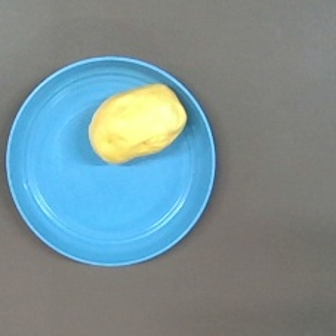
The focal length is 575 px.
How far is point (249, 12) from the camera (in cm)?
52.4
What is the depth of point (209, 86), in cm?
54.1
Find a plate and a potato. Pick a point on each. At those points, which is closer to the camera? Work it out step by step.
Plate: at (91, 198), depth ≈ 56.6 cm
Potato: at (137, 121), depth ≈ 50.5 cm
Comparison: 50.5 < 56.6
Answer: potato
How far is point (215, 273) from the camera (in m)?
0.587
